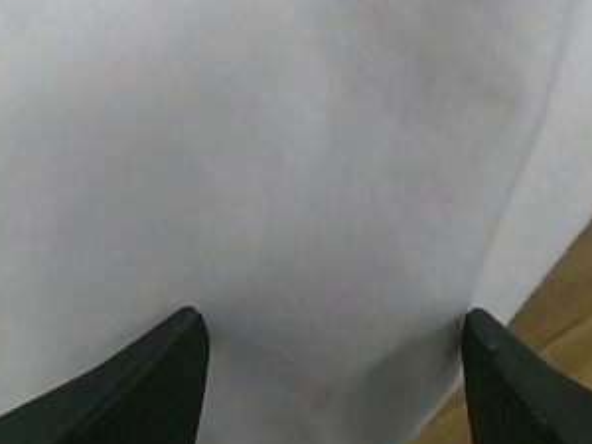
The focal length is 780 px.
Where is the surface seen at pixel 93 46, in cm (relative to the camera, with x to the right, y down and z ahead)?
(-3.5, -3.0, 13.7)

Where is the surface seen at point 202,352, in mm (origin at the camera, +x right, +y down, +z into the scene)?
(-17, 24, 145)

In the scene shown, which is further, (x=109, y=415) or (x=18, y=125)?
(x=18, y=125)

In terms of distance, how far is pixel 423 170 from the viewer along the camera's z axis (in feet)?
0.491

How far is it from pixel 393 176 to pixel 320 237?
0.060 ft

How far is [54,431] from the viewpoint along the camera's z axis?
9.0 centimetres

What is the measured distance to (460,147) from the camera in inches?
5.90

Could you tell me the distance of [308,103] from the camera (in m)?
0.143

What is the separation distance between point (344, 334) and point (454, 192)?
1.41 inches

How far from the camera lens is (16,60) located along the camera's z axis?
138mm

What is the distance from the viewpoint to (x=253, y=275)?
0.494ft

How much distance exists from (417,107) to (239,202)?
3.8 cm

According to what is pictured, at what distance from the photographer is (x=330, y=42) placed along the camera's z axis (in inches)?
5.56

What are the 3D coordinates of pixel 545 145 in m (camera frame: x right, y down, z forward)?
(0.051, -0.016, 0.154)

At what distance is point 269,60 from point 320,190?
0.026 m

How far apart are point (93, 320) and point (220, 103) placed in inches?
1.93

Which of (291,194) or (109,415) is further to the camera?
(291,194)

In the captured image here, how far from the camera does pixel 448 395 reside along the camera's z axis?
168 millimetres

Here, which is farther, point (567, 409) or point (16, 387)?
point (16, 387)

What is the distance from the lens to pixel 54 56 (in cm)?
13.7
